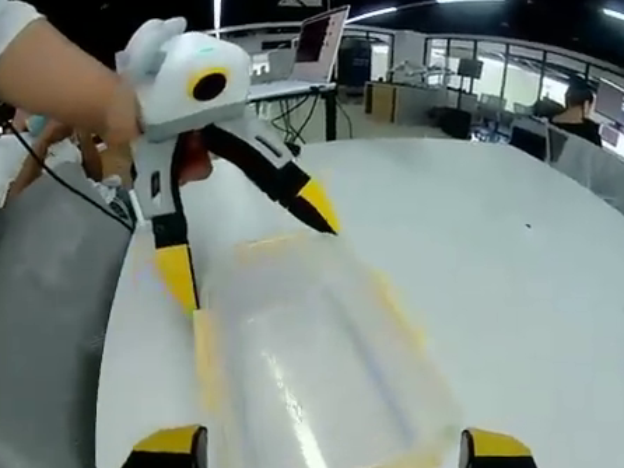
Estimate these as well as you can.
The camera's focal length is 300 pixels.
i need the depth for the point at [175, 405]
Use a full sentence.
The z-distance from the camera to the point at [175, 405] is 17.4cm.
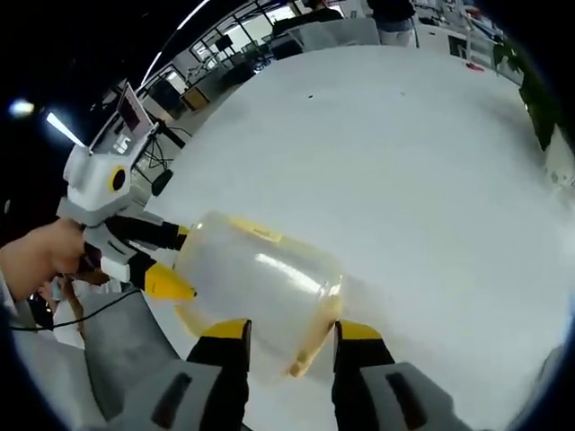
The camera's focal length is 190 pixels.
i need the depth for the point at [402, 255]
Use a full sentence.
The z-distance from the camera to the point at [402, 255] is 16.5cm.
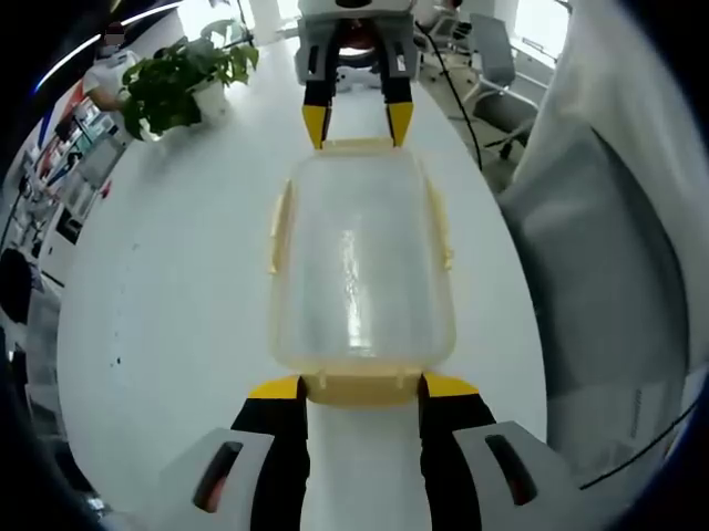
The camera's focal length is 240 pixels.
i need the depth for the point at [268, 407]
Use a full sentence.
The z-distance from the camera to the point at [268, 407] is 7.3cm.
